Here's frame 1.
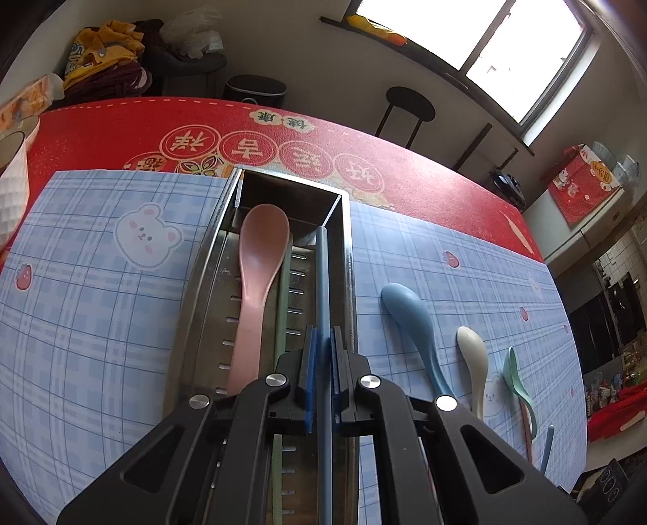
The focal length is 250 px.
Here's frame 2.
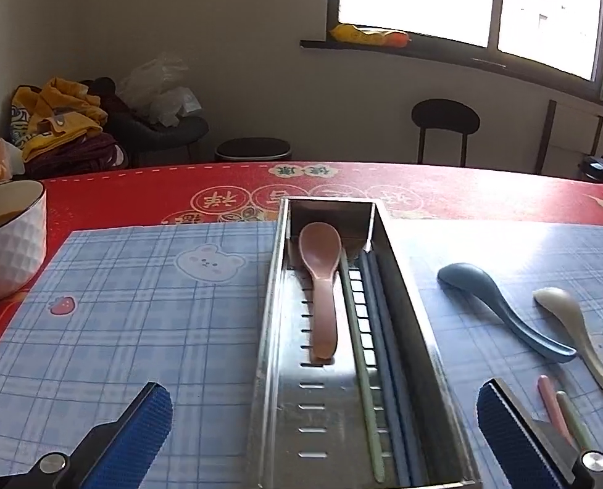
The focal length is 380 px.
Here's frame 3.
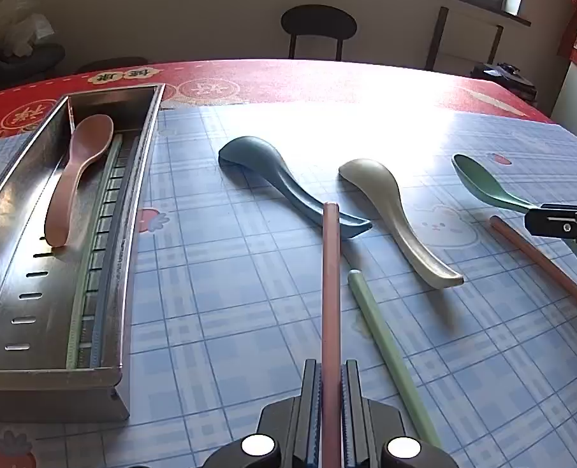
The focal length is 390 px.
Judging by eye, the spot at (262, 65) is 535 mm from the camera.
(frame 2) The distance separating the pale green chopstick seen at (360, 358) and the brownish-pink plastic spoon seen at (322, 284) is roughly 64 mm.
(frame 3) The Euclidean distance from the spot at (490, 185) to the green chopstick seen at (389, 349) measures 174 mm.
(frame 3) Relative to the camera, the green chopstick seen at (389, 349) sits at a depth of 166 mm.
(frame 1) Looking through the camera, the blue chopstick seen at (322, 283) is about 152 mm away.
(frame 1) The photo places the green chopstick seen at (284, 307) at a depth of 169 mm.
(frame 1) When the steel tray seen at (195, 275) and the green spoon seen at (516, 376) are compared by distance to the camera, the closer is the steel tray.
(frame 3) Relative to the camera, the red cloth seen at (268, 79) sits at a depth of 483 mm.
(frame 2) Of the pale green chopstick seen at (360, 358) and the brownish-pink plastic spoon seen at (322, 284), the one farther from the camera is the brownish-pink plastic spoon.
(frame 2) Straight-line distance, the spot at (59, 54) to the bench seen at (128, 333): 1119 mm.
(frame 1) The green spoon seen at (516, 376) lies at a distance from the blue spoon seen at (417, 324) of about 175 mm.
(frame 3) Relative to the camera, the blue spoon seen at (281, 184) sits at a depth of 261 mm.
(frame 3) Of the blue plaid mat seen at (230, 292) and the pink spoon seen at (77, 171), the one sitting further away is the pink spoon.
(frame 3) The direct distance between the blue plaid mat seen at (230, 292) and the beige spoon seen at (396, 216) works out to 117 mm.
